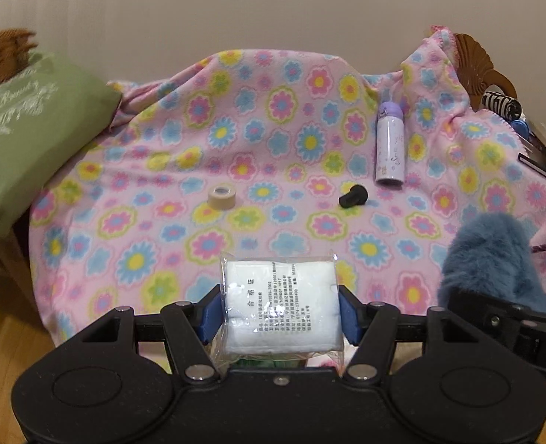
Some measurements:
Say the depth of the lilac bottle at pixel (x=390, y=144). [centimeters]

53.5 cm.

Relative to the camera, is point (x=289, y=254) farther off than the pink flowered blanket at pixel (x=243, y=170)?

No.

Who is nearer to the camera, point (x=332, y=306) or point (x=435, y=20)?

Point (x=332, y=306).

Let me know the depth of the beige tape roll at pixel (x=221, y=197). [centimeters]

45.5 cm.

please estimate depth for point (x=447, y=142)
[centimeters]

47.6 cm.

